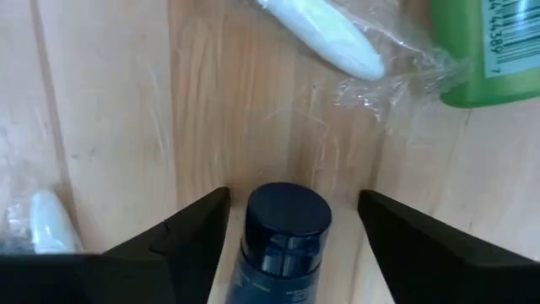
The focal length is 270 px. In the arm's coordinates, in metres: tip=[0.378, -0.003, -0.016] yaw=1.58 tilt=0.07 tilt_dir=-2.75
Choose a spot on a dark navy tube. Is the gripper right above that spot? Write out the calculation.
Dark navy tube: pixel (283, 232)
Where the gripper would land: (297, 199)
Offset right in the image ≈ -0.006 m
Offset up in the image ≈ 0.006 m (as if seen from straight overhead; perspective puts the point's pixel below the landing spot)
Image right, in the arm's axes = (cos(yaw), sin(yaw)) = (cos(1.58), sin(1.58)) = (-0.009, 1.000)
Image up, in the arm's axes = (-sin(yaw), cos(yaw)) = (-1.000, -0.009)
Move = offset right × image right + offset up × image up = -0.006 × (-0.009, 1.000) + 0.006 × (-1.000, -0.009) = (-0.006, -0.006) m
Goal = tip + move = (0.378, -0.003) + (-0.006, -0.006) = (0.372, -0.009) m
Distance to move = √((-0.006)² + (-0.006)²) = 0.008 m
Lined up (within 0.02 m)? 0.008 < 0.02, so yes
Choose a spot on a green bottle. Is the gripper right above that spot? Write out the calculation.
Green bottle: pixel (488, 51)
Where the gripper would land: (297, 199)
Offset right in the image ≈ 0.043 m
Offset up in the image ≈ 0.055 m
Image right, in the arm's axes = (cos(yaw), sin(yaw)) = (cos(1.58), sin(1.58)) = (-0.009, 1.000)
Image up, in the arm's axes = (-sin(yaw), cos(yaw)) = (-1.000, -0.009)
Move = offset right × image right + offset up × image up = 0.043 × (-0.009, 1.000) + 0.055 × (-1.000, -0.009) = (-0.055, 0.043) m
Goal = tip + move = (0.378, -0.003) + (-0.055, 0.043) = (0.323, 0.040) m
Distance to move = √((-0.055)² + 0.043²) = 0.070 m
Lined up (within 0.02 m)? 0.070 ≥ 0.02, so no
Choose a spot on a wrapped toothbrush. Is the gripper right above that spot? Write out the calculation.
Wrapped toothbrush: pixel (325, 34)
Where the gripper would land: (297, 199)
Offset right in the image ≈ 0.006 m
Offset up in the image ≈ 0.060 m
Image right, in the arm's axes = (cos(yaw), sin(yaw)) = (cos(1.58), sin(1.58)) = (-0.009, 1.000)
Image up, in the arm's axes = (-sin(yaw), cos(yaw)) = (-1.000, -0.009)
Move = offset right × image right + offset up × image up = 0.006 × (-0.009, 1.000) + 0.060 × (-1.000, -0.009) = (-0.060, 0.005) m
Goal = tip + move = (0.378, -0.003) + (-0.060, 0.005) = (0.318, 0.002) m
Distance to move = √((-0.060)² + 0.005²) = 0.060 m
Lined up (within 0.02 m)? 0.060 ≥ 0.02, so no
